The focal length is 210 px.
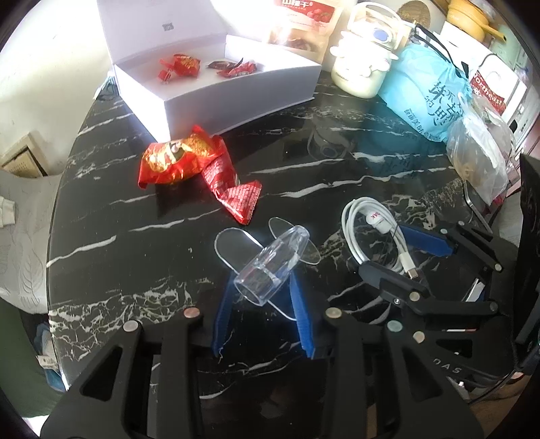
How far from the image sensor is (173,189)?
0.16m

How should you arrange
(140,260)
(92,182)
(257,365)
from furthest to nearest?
1. (92,182)
2. (140,260)
3. (257,365)

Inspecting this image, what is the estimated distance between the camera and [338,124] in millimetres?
241

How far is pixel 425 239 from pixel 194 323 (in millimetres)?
173

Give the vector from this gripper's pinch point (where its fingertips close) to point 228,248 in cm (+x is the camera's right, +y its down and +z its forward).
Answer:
(-2.3, -1.3, 0.9)

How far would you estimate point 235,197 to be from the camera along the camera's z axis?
0.15 m

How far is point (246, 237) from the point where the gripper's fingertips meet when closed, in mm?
28

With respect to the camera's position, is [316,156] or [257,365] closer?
[257,365]

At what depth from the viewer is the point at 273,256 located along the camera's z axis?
0.12m

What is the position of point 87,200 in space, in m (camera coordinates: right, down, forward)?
(-0.162, -0.015, 0.140)

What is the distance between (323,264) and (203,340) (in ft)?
0.34

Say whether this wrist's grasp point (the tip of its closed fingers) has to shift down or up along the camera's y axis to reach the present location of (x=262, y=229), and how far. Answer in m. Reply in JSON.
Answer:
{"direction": "up", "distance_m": 0.026}

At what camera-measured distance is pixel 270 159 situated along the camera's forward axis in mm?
188

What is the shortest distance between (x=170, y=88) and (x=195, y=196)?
0.20 m

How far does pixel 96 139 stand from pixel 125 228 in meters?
0.15

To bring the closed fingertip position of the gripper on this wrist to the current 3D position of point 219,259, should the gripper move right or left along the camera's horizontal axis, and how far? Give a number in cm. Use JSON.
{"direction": "left", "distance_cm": 2.9}

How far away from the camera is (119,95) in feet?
0.77

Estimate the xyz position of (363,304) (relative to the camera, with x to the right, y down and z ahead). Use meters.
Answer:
(0.073, 0.064, 0.130)

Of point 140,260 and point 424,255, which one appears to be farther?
point 424,255

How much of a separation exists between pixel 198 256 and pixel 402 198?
0.21 meters

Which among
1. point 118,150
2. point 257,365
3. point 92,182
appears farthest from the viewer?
point 118,150

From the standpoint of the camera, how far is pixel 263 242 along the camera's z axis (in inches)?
5.71

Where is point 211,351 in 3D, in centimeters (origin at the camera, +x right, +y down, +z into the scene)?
(-1.8, 4.8, 6.2)

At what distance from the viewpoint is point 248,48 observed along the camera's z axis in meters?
0.28

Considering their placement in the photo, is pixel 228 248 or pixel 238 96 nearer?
pixel 228 248

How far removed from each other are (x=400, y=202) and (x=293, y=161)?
0.407 ft

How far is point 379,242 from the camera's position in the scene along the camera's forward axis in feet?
0.52
